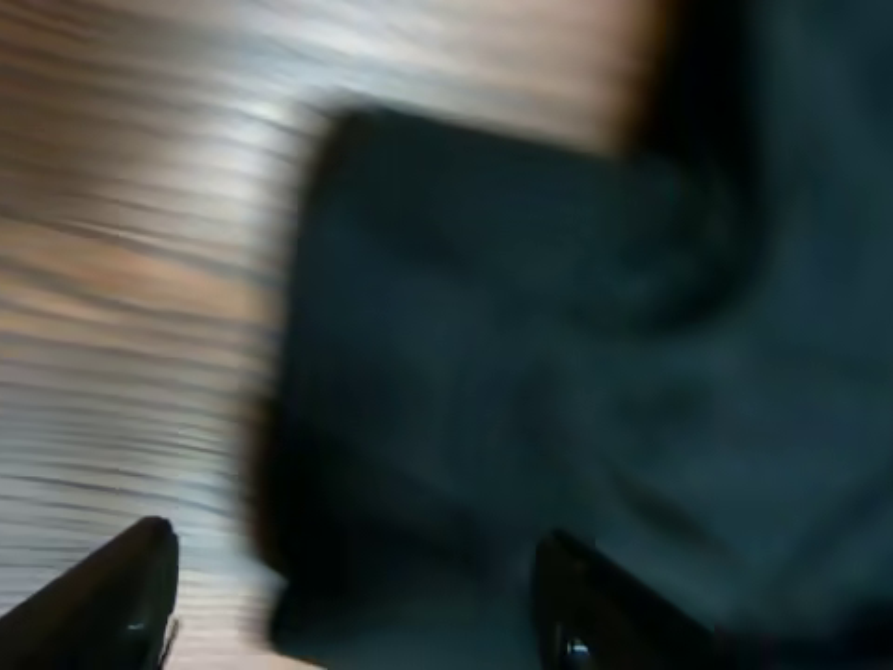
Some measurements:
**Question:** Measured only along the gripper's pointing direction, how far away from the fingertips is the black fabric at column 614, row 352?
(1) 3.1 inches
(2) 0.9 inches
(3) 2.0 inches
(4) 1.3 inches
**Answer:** (1)

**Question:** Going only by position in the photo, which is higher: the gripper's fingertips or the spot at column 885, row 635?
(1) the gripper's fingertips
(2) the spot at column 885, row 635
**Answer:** (1)

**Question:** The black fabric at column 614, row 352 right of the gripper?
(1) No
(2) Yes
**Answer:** (2)

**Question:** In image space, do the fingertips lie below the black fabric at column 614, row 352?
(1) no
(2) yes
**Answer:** (2)

